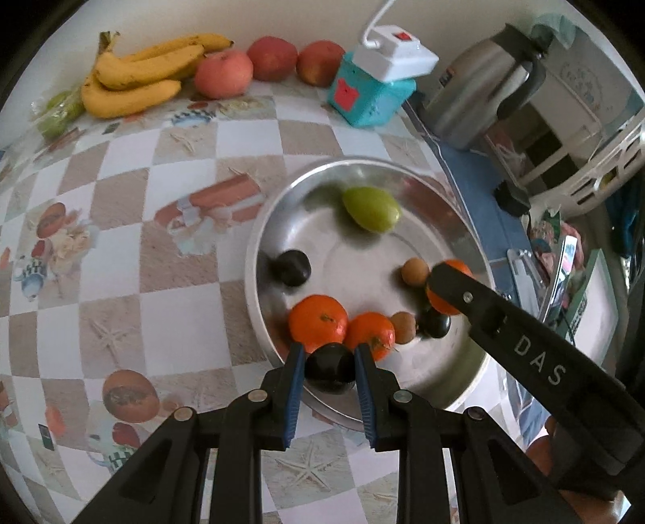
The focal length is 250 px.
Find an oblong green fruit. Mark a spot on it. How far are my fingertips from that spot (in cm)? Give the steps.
Where the fingertips would meet: at (326, 348), depth ≈ 13.1 cm
Oblong green fruit: at (375, 210), depth ≈ 19.3 cm
Forward = object depth − fingertip depth = 19.3 − 13.1 = 6.2 cm
Right of the fingertips ≈ 4.0 cm
Down from the fingertips ≈ -9.5 cm
Straight-line distance = √(forward² + right² + down²) = √(6.2² + 4.0² + (-9.5)²) = 12.0 cm
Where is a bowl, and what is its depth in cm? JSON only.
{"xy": [357, 264], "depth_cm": 20.8}
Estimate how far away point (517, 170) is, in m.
0.394
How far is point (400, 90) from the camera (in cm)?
21.3
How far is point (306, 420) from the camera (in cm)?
15.9
